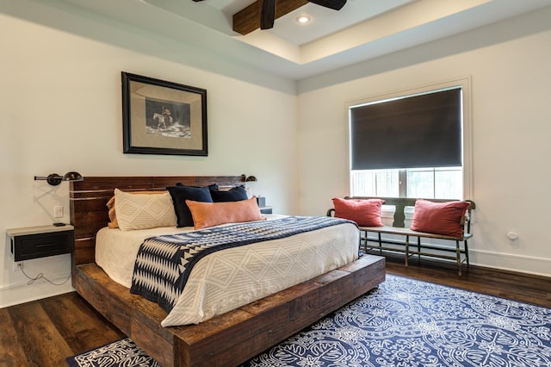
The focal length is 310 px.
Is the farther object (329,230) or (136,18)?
(136,18)

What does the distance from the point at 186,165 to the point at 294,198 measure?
223cm

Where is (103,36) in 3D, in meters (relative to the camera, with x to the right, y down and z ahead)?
(-1.82, -1.55, 3.32)

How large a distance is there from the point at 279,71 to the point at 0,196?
395 centimetres

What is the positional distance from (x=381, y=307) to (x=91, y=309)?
8.15 feet

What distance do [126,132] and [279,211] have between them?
2.75 metres

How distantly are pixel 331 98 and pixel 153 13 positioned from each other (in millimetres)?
2940

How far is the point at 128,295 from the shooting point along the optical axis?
221 centimetres

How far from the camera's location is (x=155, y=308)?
6.26 feet

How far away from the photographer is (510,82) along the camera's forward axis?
3.57m

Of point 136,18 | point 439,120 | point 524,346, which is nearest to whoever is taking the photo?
point 524,346

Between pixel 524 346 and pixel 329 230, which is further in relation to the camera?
pixel 329 230

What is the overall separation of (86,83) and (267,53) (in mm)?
2330

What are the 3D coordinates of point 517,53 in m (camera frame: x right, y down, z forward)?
(2.72, -1.45, 3.52)

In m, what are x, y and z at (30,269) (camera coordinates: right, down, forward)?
(-2.28, 0.80, 2.93)

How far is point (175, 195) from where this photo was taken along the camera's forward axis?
127 inches

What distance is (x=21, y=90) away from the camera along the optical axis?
2.85 meters

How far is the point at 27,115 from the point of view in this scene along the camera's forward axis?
9.45ft

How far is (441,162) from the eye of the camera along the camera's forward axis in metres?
4.09

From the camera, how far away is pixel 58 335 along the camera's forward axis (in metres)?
2.25

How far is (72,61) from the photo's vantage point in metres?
3.14

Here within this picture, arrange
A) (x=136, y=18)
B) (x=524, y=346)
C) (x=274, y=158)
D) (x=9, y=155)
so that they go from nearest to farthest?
1. (x=524, y=346)
2. (x=9, y=155)
3. (x=136, y=18)
4. (x=274, y=158)

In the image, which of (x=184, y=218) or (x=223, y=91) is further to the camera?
(x=223, y=91)
